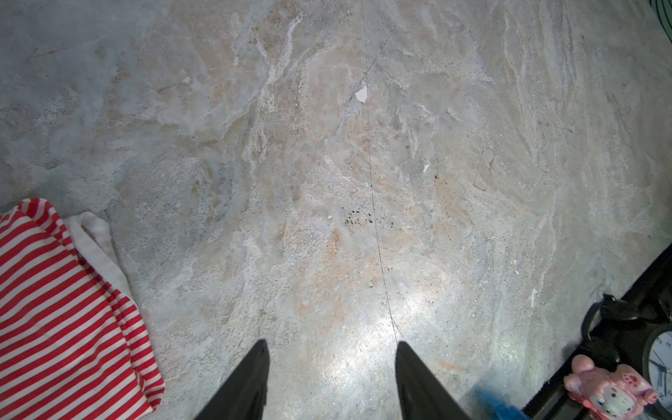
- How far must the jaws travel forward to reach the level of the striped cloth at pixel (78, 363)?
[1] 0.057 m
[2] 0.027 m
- 1
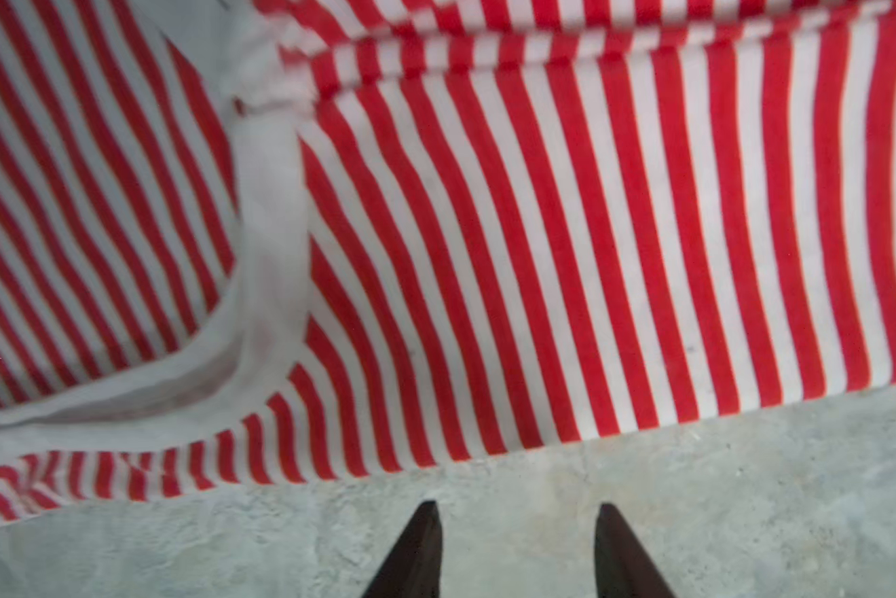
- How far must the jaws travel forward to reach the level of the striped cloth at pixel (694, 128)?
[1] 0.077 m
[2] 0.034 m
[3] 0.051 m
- 2
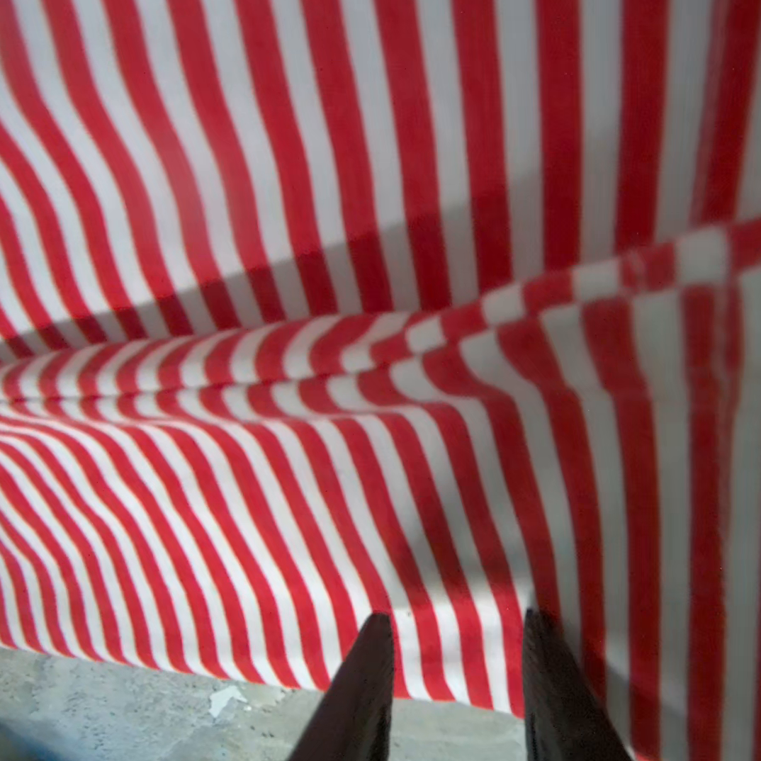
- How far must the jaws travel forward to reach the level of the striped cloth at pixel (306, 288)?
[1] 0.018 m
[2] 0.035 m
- 1
